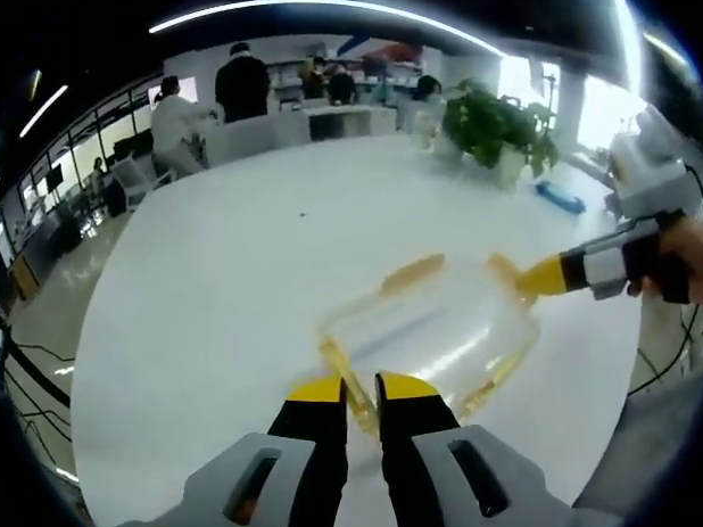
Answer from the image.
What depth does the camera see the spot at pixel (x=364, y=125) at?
Approximately 2.882 m.
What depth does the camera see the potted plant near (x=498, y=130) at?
Approximately 0.457 m.
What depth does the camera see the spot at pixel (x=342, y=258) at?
Approximately 0.332 m.
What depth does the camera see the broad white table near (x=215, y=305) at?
Approximately 0.270 m.
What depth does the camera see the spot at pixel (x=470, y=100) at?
Approximately 0.474 m.
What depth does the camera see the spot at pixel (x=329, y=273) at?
Approximately 0.311 m.
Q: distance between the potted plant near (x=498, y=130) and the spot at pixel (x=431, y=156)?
I'd say 0.309 m.
